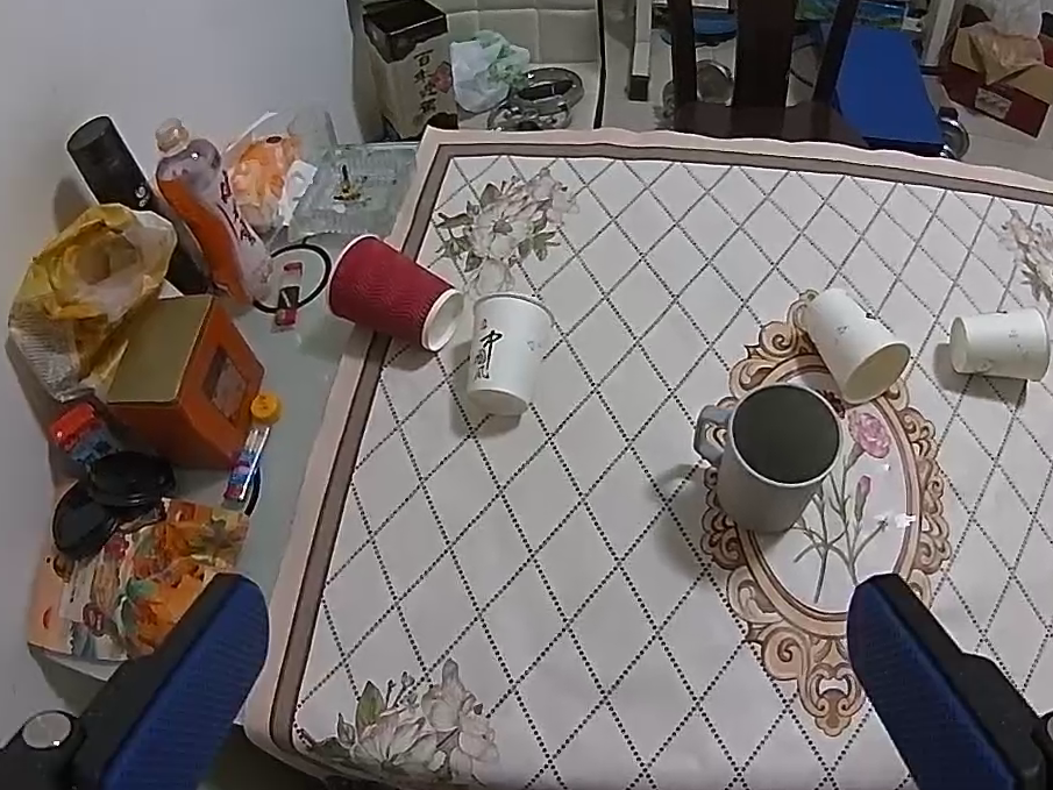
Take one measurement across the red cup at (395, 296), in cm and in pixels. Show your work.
Actual span: about 7.2 cm
Edges: (382, 332), (410, 258)
Apparent span = sqrt((410 - 382)^2 + (332 - 258)^2) = 79 px
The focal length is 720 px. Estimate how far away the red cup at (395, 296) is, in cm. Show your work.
Depth = focal length * actual span / apparent span = 720 * 7.2 / 79 = 65.6 cm
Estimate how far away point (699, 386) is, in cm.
62.3
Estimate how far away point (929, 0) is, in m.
1.914
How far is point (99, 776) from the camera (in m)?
0.062
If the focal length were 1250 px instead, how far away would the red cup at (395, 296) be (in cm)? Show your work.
Depth = focal length * actual span / apparent span = 1250 * 7.2 / 79 = 113.9 cm
